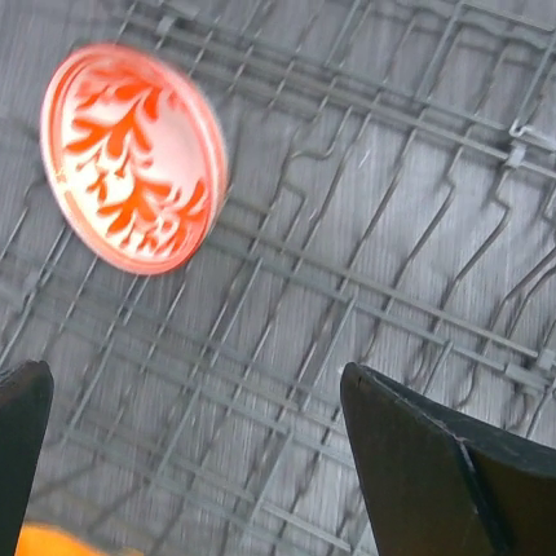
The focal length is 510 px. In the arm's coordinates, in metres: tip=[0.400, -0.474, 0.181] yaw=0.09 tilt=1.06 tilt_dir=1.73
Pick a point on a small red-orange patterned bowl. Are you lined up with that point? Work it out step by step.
Small red-orange patterned bowl: pixel (132, 136)
Going straight down, the gripper lands at: (232, 390)
Error right in the picture ≈ -0.053 m
Error up in the picture ≈ 0.145 m
Picture right, in the arm's axes = (cos(yaw), sin(yaw)) = (cos(0.09), sin(0.09)) = (0.996, 0.090)
Picture up, in the arm's axes = (-sin(yaw), cos(yaw)) = (-0.090, 0.996)
Move = error right × picture right + error up × picture up = -0.053 × (0.996, 0.090) + 0.145 × (-0.090, 0.996) = (-0.066, 0.140) m
New position = tip + move = (0.400, -0.474) + (-0.066, 0.140) = (0.334, -0.334) m
Length of the move = √((-0.066)² + 0.140²) = 0.155 m
Lined up (within 0.02 m)? 0.155 ≥ 0.02, so no
